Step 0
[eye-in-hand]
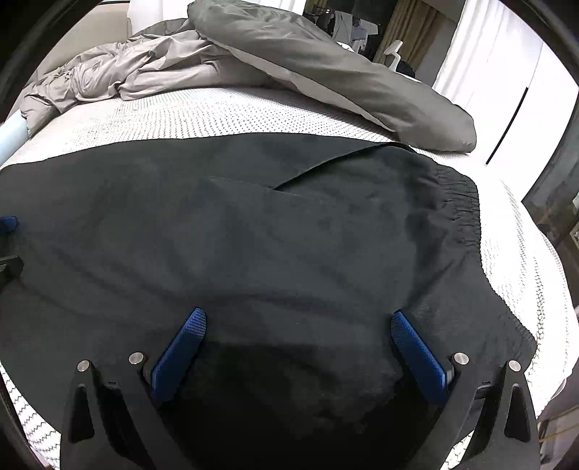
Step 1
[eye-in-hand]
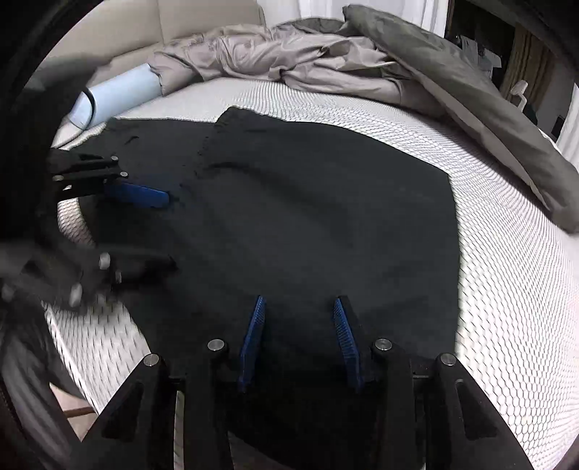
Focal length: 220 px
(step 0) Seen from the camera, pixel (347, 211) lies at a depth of 0.167m.
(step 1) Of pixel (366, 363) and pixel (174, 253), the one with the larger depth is pixel (174, 253).
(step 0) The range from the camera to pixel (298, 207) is 0.162m.
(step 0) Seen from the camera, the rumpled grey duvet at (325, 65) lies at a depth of 0.352m.
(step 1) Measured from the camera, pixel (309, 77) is 0.436m away.
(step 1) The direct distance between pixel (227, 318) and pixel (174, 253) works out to 0.067m.
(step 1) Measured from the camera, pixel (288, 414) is 0.099m away.
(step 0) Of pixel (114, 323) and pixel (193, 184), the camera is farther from pixel (193, 184).
